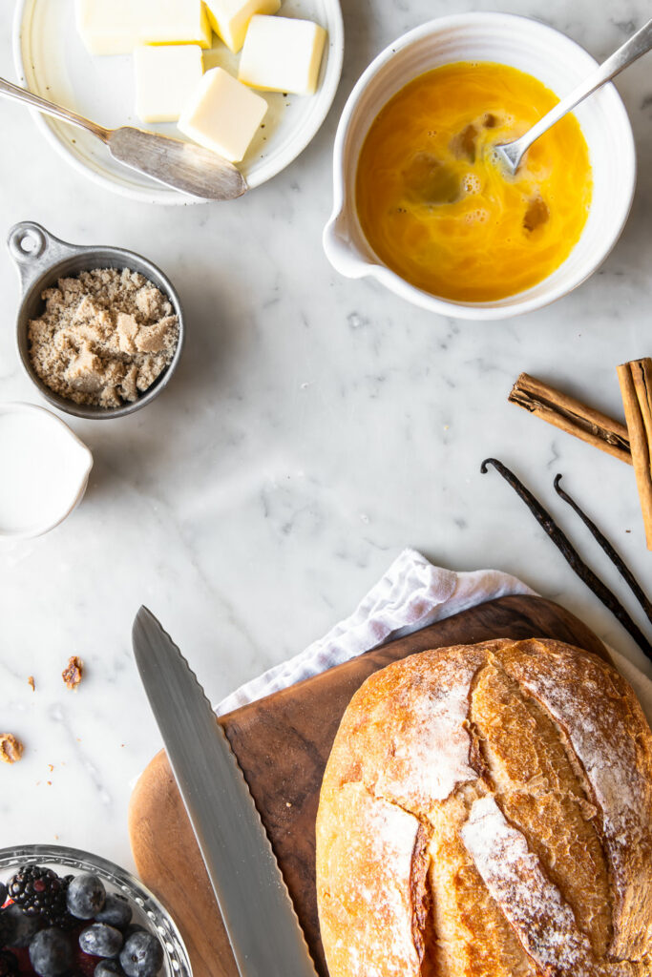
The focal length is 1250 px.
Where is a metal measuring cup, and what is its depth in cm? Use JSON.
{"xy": [70, 261], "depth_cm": 58.1}
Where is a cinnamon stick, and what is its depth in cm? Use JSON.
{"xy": [572, 416], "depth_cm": 60.7}
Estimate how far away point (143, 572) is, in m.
0.624
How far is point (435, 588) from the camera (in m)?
0.581
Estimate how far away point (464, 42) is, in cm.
55.8
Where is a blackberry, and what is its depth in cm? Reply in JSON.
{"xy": [37, 891], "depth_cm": 55.8}
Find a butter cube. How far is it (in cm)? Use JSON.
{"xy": [222, 114], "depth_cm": 57.1}
